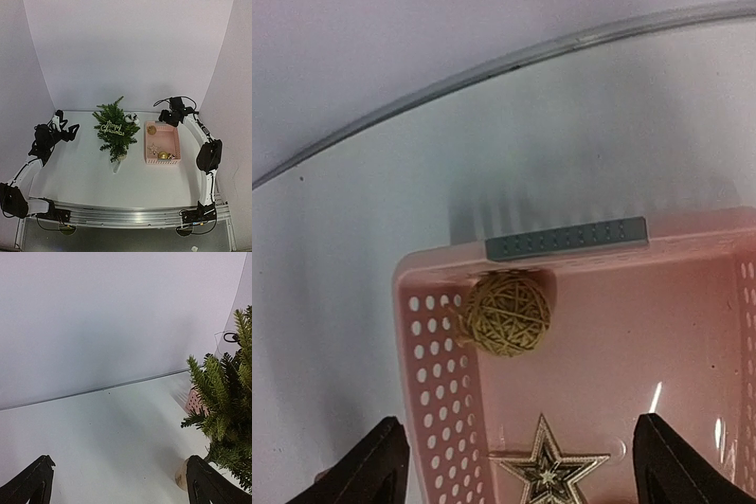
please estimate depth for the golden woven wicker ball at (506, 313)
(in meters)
0.213 meters

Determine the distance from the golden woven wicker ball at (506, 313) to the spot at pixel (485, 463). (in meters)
0.142 meters

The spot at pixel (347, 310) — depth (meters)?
0.334 meters

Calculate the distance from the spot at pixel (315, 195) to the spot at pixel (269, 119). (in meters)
0.101 meters

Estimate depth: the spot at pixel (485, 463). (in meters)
0.258 meters

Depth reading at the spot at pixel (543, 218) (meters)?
0.262 meters

